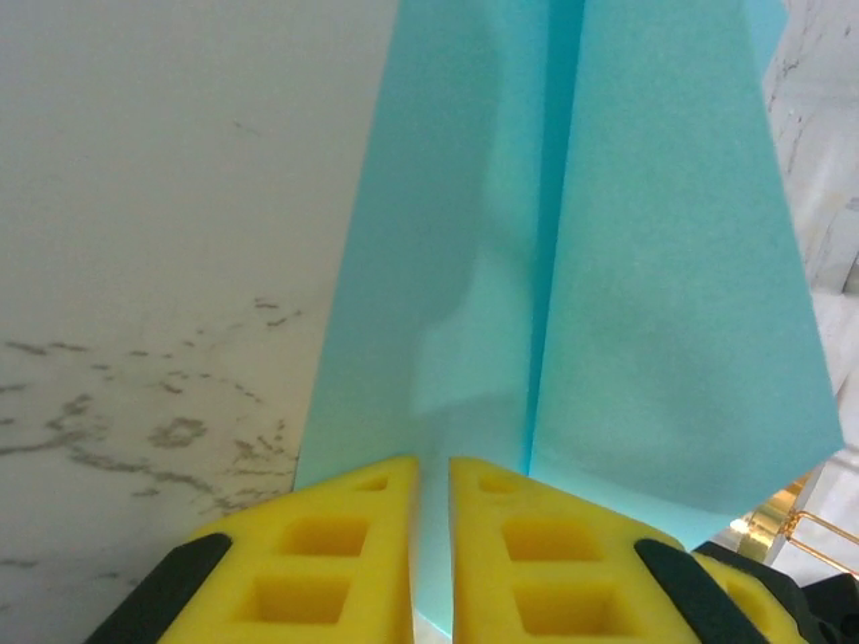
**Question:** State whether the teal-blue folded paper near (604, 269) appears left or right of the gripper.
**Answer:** right

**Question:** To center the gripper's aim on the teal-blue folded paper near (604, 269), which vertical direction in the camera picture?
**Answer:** up

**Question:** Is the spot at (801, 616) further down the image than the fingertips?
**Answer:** yes

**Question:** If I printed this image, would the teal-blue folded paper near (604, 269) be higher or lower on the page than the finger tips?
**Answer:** higher

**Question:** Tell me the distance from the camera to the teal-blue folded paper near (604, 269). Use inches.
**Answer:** 3.7 inches

